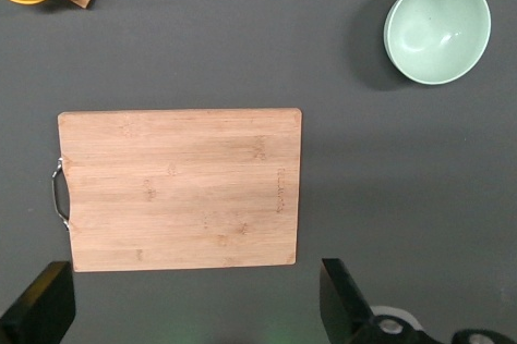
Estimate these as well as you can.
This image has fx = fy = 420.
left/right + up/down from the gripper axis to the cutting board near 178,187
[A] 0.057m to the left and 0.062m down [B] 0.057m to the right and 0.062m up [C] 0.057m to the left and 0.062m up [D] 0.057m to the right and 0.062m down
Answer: A
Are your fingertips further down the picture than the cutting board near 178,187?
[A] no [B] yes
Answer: B
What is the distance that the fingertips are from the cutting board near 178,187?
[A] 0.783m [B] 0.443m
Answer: B
